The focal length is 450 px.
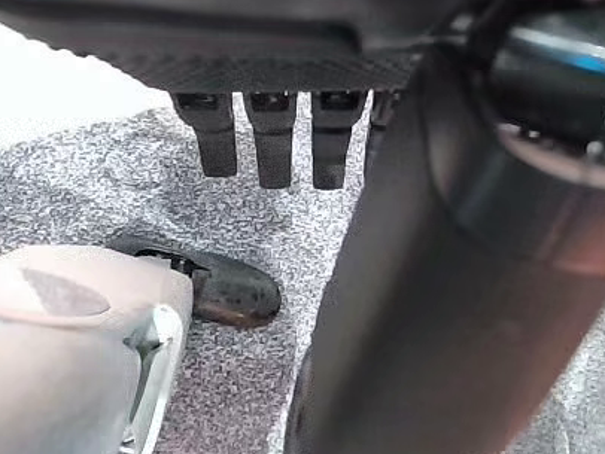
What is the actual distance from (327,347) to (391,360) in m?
0.014

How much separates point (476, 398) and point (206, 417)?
45.5cm

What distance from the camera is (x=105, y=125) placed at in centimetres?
45.1

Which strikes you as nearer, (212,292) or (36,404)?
(36,404)

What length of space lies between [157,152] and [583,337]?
1.477ft

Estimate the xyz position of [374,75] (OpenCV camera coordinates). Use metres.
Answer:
(0.012, -0.025, 0.073)

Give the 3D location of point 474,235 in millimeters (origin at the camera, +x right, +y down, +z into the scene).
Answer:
(21, 1, 55)

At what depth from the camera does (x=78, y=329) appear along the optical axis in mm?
176

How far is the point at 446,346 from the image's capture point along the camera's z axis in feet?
0.209

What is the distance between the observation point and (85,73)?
446mm

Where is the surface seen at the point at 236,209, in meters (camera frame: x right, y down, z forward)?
(-0.071, -0.019, 0.479)

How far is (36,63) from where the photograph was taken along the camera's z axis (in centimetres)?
43.7

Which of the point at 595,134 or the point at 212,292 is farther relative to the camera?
the point at 212,292

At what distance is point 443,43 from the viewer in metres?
0.058

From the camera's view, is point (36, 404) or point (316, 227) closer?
point (36, 404)

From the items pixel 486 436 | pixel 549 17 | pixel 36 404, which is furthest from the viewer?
pixel 36 404

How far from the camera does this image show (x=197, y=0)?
0.171 feet

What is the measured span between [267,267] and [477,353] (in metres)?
0.429

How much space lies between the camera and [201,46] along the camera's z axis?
6.2 centimetres

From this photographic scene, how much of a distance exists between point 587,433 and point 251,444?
407 millimetres

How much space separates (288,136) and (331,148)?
0.019 metres

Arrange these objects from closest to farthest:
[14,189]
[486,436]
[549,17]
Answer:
[549,17], [486,436], [14,189]

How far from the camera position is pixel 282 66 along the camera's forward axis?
0.074m
